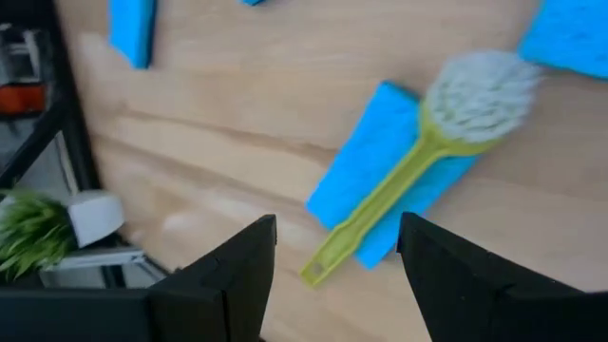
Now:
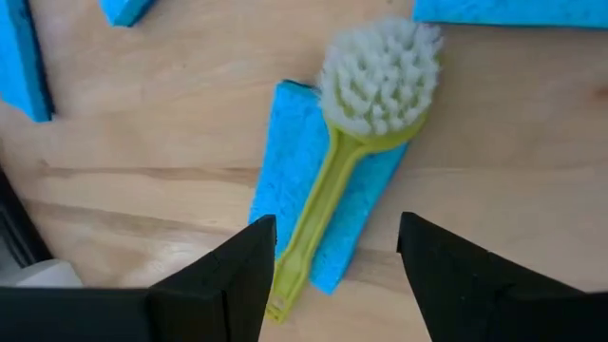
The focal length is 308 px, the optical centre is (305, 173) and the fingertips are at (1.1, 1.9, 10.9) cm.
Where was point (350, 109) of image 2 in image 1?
[447, 115]
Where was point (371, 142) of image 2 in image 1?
[455, 147]
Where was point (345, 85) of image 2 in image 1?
[450, 96]
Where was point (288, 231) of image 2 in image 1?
[350, 208]
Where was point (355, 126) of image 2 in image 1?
[447, 130]
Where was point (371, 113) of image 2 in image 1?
[464, 123]
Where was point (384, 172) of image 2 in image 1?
[454, 174]
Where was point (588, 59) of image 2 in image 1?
out of view
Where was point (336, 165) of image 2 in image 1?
[417, 160]
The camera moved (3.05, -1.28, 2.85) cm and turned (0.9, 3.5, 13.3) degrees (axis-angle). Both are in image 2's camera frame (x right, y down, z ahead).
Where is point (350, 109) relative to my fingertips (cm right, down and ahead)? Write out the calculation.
In image 1: (447, 115)
Lens distortion: small
Without the rotation = (447, 115) rotated by (-0.9, -3.5, -13.3) degrees = (409, 93)
Shift in x = 409 - 350 = 59 px
Pixels from centre = 409 - 305 = 104 px
Depth = (focal length × move right - pixels from centre × move ahead) / shift = (308 × 3.05 - 104 × 2.85) / 59 = (939.4 - 296.4) / 59 = 643 / 59 = 10.9 cm
Right of the camera = (x - centre x) × depth / focal length = (350 - 305) × 10.9 / 308 = 1.6 cm
Down from the camera = (y - centre y) × depth / focal length = (109 - 173) × 10.9 / 308 = -2.3 cm
From the fingertips = (right, down, depth) - fingertips = (1.6, -2.3, 10.9) - (1.1, 1.9, 10.9) = (0.5, -4.2, 0.0) cm
Between the fingers? no
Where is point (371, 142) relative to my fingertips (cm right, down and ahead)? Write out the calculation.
In image 1: (455, 147)
Lens distortion: small
Without the rotation = (455, 147) rotated by (-0.9, -3.5, -13.3) degrees = (423, 122)
Shift in x = 423 - 371 = 52 px
Pixels from centre = 423 - 305 = 118 px
Depth = (focal length × move right - pixels from centre × move ahead) / shift = (308 × 3.05 - 118 × 2.85) / 52 = (939.4 - 336.3) / 52 = 603.1 / 52 = 11.6 cm
Right of the camera = (x - centre x) × depth / focal length = (371 - 305) × 11.6 / 308 = 2.5 cm
Down from the camera = (y - centre y) × depth / focal length = (142 - 173) × 11.6 / 308 = -1.2 cm
From the fingertips = (right, down, depth) - fingertips = (2.5, -1.2, 11.6) - (1.1, 1.9, 10.9) = (1.4, -3.1, 0.7) cm
Between the fingers? no
